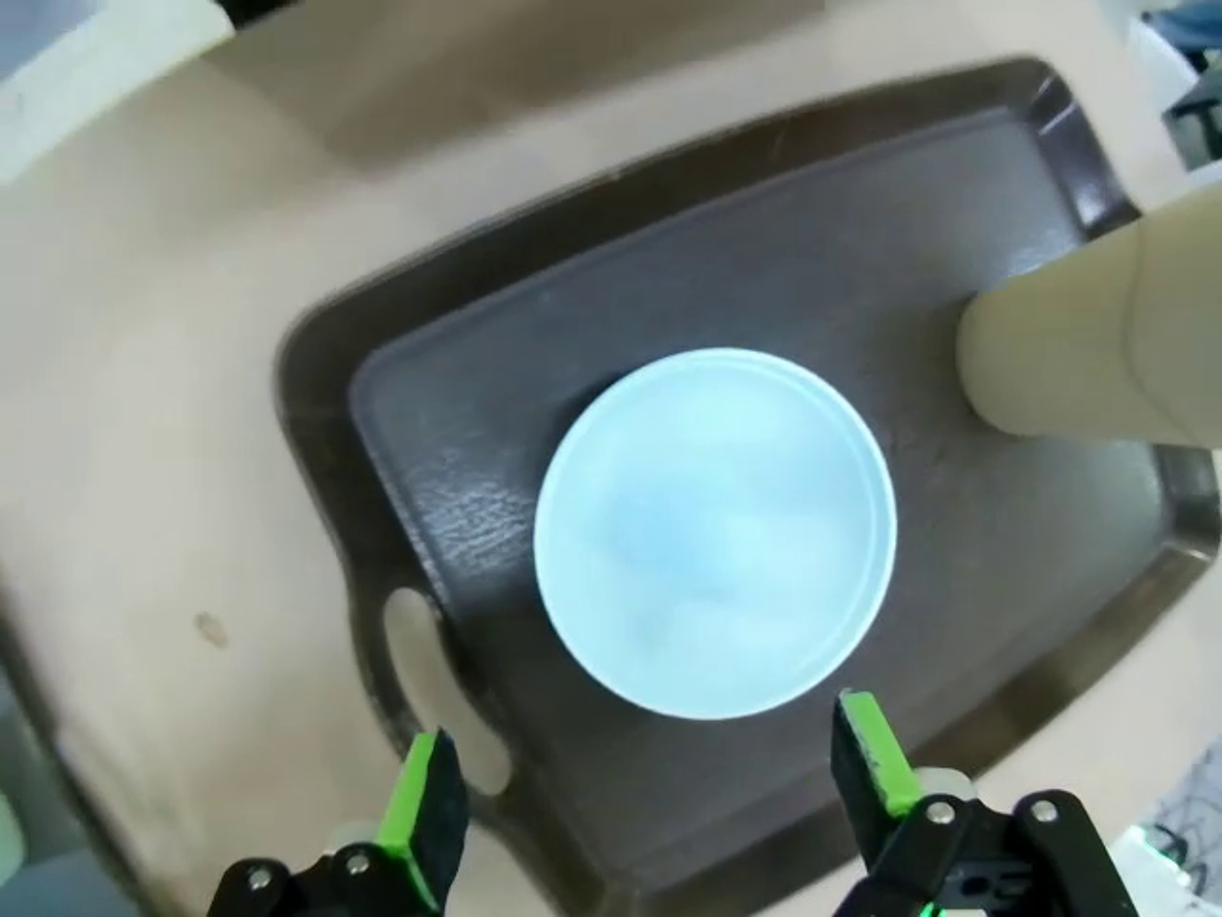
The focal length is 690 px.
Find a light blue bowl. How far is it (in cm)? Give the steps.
Pixel: (715, 520)
Opposite edges: (715, 350), (715, 717)
Size in pixels = 717 - 350 = 367 px
Physical size ≈ 11.5 cm
Depth = focal length * physical size / size in pixels = 690 * 11.5 / 367 = 21.6 cm
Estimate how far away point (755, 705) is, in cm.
21.1
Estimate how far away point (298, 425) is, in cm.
22.1
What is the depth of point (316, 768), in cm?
23.7
